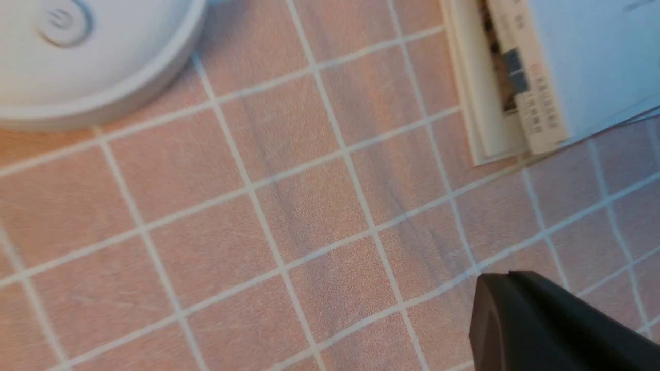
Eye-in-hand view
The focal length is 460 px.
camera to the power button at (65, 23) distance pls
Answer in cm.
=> 15.3
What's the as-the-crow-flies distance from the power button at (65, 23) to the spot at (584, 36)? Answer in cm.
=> 20.5
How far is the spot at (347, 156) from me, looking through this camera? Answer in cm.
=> 22.1
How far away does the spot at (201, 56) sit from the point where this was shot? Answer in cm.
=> 20.0
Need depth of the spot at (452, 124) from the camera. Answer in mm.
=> 237
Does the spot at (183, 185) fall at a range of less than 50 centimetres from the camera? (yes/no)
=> yes
